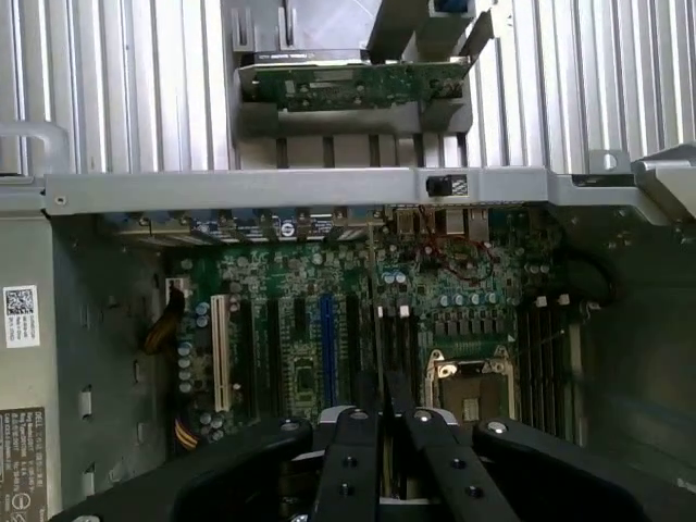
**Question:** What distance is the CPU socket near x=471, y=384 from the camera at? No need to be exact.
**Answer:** 36 cm

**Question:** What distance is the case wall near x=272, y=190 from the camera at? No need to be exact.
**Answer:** 19 cm

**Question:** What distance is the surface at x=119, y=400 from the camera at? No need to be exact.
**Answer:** 24 cm

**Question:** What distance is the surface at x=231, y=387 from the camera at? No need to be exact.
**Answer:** 33 cm

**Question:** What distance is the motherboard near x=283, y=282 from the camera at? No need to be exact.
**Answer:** 34 cm

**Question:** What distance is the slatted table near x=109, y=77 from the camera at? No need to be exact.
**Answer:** 34 cm

